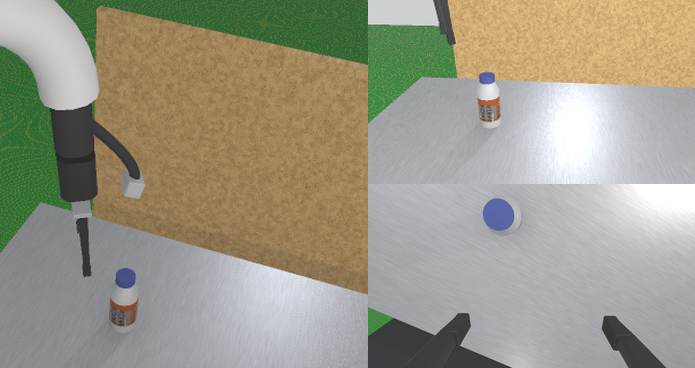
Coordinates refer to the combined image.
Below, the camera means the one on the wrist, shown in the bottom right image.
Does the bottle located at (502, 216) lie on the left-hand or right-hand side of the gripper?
Left.
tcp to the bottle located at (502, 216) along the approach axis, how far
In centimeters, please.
8.9 centimeters.
